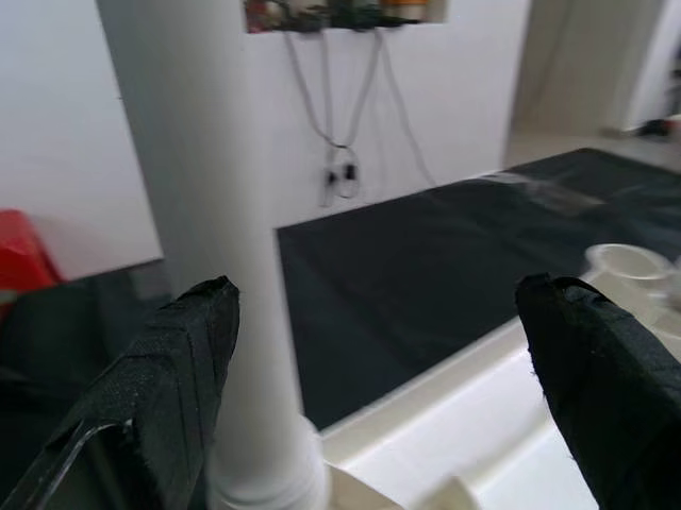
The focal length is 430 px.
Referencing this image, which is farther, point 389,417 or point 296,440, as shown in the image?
point 389,417

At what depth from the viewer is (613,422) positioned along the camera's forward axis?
6.8cm

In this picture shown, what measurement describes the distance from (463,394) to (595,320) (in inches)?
9.02

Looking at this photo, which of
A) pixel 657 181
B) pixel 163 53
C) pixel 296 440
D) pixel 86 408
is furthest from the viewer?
pixel 657 181

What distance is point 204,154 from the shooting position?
0.416 ft

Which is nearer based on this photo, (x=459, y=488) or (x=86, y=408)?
(x=86, y=408)

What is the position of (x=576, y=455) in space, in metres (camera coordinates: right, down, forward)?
(0.043, 0.038, 0.078)

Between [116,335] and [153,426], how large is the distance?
347 millimetres

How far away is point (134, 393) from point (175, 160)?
3.24 inches

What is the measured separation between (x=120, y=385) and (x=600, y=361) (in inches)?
2.99

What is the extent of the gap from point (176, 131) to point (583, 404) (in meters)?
0.12

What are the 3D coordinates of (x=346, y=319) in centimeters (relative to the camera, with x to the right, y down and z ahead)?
(0.7, 6.2, 38.5)

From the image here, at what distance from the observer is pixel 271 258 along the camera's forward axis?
0.510 ft

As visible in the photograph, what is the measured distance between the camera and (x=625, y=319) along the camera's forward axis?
0.08 m

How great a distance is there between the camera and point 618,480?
0.222 ft

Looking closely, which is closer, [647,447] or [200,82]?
[647,447]

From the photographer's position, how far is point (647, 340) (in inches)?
2.81

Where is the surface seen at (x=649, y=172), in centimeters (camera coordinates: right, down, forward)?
(56.6, -14.0, 77.7)

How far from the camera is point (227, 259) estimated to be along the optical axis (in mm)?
142

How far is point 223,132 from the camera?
5.00 inches

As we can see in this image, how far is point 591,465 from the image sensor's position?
74mm

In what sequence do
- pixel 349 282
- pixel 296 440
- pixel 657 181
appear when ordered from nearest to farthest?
pixel 296 440 → pixel 349 282 → pixel 657 181

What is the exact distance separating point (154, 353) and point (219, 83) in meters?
0.08
